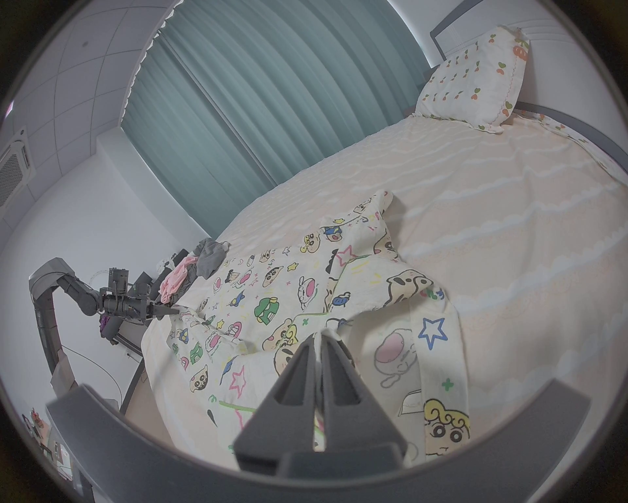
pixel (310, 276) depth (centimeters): 25.3
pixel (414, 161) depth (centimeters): 32.9
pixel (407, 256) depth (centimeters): 17.6
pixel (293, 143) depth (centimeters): 132.8
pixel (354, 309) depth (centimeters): 12.3
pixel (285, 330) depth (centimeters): 20.5
